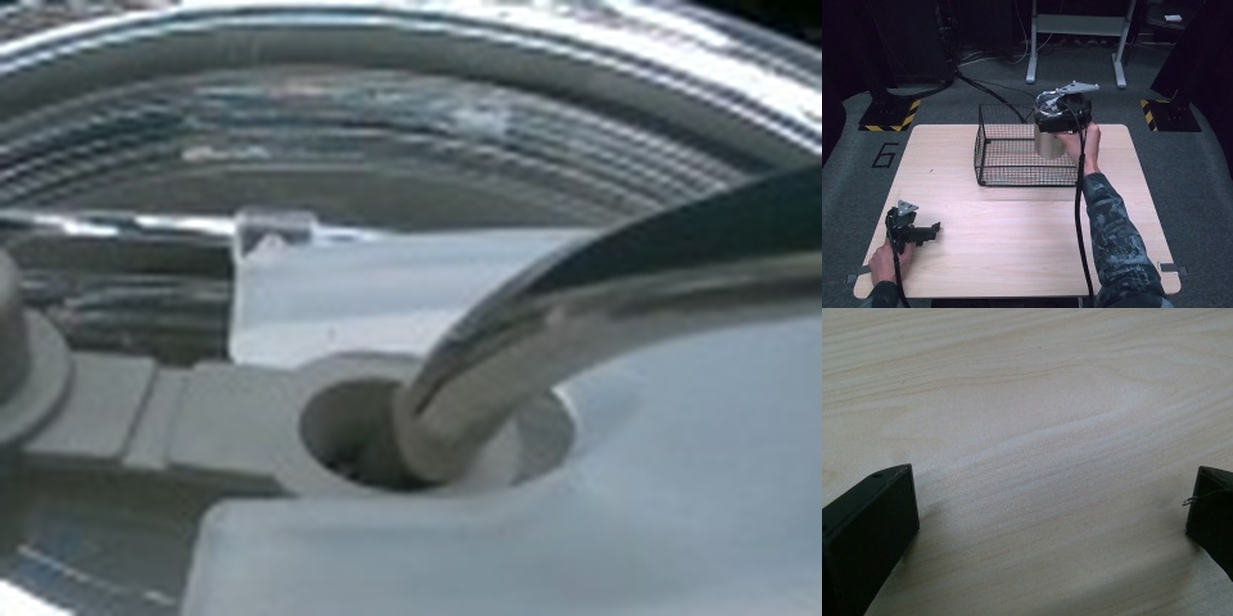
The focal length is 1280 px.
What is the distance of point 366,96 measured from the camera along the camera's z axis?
5.12 inches

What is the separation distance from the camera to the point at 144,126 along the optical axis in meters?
0.125

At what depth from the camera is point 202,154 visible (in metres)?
0.128

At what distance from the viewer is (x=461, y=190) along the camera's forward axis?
13.3 centimetres
